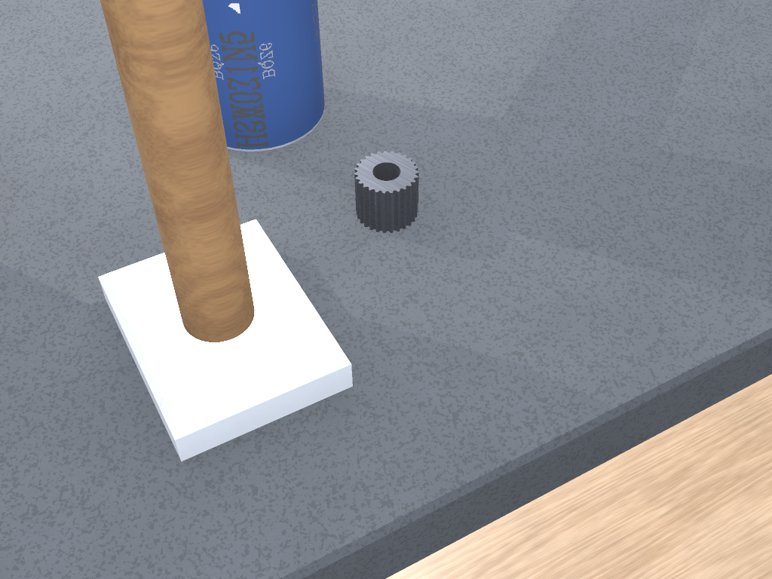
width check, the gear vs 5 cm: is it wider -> no
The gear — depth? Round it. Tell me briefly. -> Around 33 cm.
